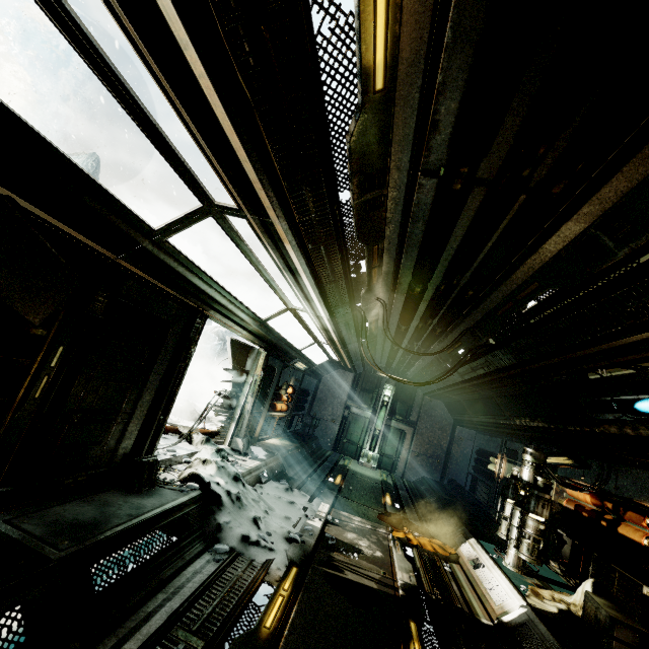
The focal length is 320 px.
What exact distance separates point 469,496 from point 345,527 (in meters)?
9.31

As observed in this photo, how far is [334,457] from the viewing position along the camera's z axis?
14.7 meters

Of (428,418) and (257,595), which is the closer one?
(257,595)

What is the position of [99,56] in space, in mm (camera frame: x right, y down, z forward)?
(-1406, -1679, 2031)

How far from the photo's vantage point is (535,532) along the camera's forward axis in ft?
20.2

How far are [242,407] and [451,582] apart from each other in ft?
19.1

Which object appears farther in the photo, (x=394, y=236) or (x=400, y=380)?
(x=400, y=380)

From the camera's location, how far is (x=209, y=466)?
6000mm

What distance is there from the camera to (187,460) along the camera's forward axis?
632cm

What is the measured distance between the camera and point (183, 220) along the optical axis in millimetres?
3531

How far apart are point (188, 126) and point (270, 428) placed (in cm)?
1041

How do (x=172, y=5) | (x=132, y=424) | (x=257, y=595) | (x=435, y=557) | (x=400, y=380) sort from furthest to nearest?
(x=257, y=595) > (x=435, y=557) > (x=400, y=380) > (x=132, y=424) > (x=172, y=5)

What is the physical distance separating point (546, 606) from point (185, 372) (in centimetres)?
696

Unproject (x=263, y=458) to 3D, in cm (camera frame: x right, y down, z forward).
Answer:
(-162, 356, 859)

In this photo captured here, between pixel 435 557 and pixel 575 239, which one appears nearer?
pixel 575 239

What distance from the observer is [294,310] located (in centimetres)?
721

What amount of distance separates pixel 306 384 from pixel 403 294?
929 centimetres

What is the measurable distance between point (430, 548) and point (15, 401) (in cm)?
793

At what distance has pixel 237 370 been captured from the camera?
335 inches

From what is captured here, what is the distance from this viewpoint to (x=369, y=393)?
54.9ft

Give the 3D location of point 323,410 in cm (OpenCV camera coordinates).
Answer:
(-3, 444, 1681)

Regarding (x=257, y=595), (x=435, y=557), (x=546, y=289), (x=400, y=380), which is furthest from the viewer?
(x=257, y=595)

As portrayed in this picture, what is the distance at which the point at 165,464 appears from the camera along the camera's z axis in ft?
19.3
